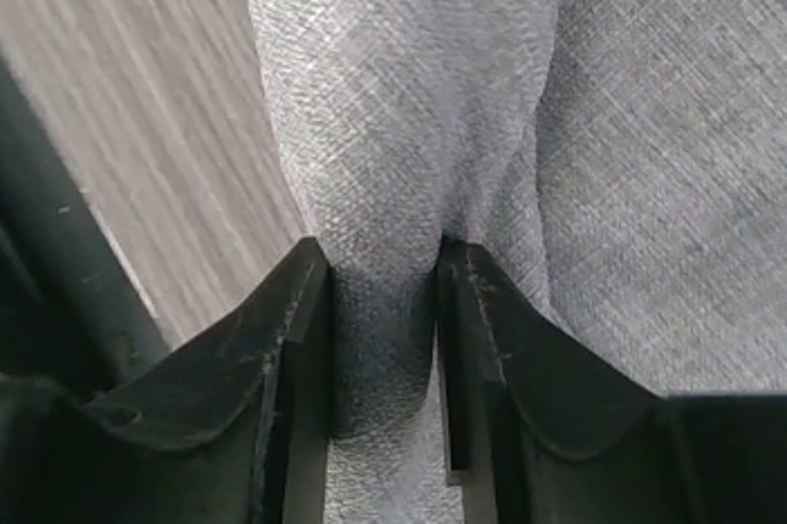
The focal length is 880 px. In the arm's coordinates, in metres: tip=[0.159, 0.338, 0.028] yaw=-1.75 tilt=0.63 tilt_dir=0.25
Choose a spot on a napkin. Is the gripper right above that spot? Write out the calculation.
Napkin: at (743, 68)
Going straight down, the gripper lands at: (392, 261)
Gap right in the image ≈ 0.053 m
Gap up in the image ≈ 0.035 m
Image right, in the arm's axes = (cos(yaw), sin(yaw)) = (cos(-1.75), sin(-1.75)) = (-0.178, -0.984)
Image up, in the arm's axes = (-sin(yaw), cos(yaw)) = (0.984, -0.178)
Move = gap right · image right + gap up · image up = 0.053 · (-0.178, -0.984) + 0.035 · (0.984, -0.178) = (0.025, -0.058) m
New position = tip + move = (0.159, 0.338) + (0.025, -0.058) = (0.184, 0.280) m
Distance to move = √(0.025² + (-0.058)²) = 0.063 m
Lined up (within 0.02 m)? 0.063 ≥ 0.02, so no
